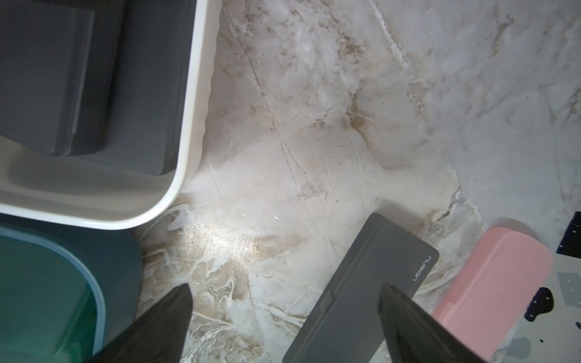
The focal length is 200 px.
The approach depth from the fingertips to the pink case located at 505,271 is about 91 mm.
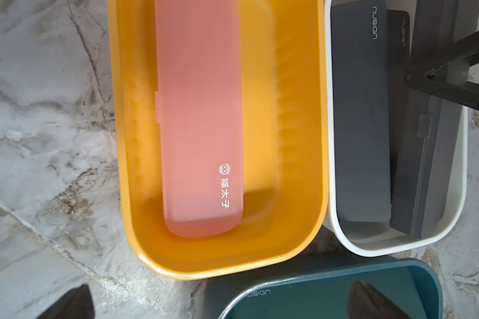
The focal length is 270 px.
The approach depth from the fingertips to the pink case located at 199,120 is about 154 mm.
